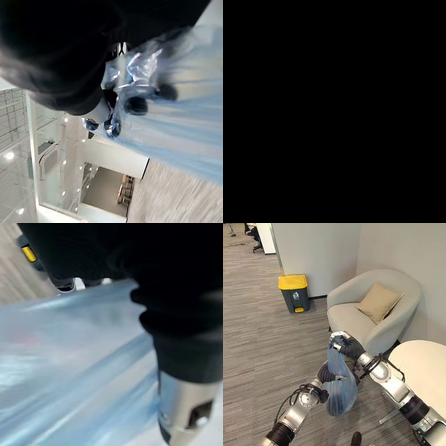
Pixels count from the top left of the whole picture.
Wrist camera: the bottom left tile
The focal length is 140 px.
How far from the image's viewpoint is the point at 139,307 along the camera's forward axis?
109mm

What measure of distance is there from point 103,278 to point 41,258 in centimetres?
3.3

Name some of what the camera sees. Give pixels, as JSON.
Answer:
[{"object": "blue bag", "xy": [58, 362]}]

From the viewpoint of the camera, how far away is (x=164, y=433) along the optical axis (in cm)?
7.1

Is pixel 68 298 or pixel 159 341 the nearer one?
pixel 159 341

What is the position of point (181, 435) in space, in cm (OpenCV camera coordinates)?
(3.3, 4.8, 6.5)

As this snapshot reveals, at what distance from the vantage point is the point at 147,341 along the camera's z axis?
128 mm

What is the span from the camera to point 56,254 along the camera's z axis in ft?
0.227

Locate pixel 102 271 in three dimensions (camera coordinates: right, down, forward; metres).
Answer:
(-0.004, -0.033, 0.078)

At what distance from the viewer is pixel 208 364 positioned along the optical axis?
0.164ft

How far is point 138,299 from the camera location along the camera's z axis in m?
0.061

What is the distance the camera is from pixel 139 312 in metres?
0.113

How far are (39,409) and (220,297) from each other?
0.165 metres

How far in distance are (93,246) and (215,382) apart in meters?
0.072

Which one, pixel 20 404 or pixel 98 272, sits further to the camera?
pixel 20 404

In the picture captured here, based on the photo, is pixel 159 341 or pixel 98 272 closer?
pixel 159 341

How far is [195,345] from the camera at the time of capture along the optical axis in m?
0.047
